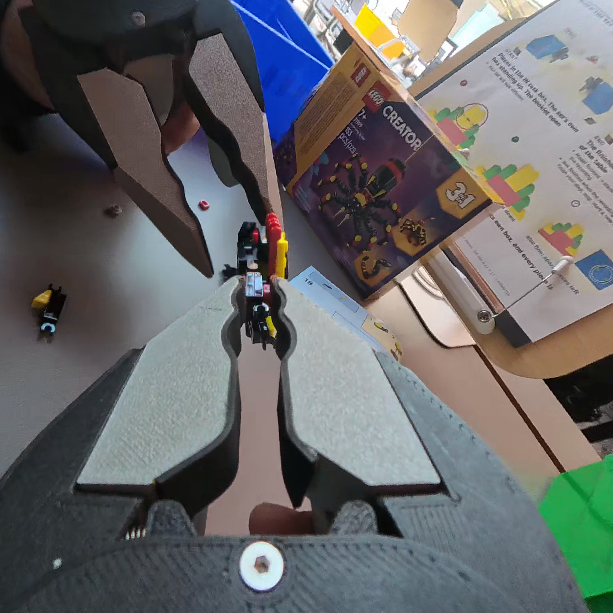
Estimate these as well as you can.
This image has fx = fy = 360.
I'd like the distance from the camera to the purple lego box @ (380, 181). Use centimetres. Roughly 35.5 cm from the viewpoint.
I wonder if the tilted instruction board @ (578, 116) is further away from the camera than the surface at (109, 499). yes
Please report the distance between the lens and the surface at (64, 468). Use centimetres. The depth is 6.0 cm.
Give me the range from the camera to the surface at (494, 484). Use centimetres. About 6.9 cm.
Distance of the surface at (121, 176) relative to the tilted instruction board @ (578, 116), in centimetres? Somewhere around 43.7 cm.
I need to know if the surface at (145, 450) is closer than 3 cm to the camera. no
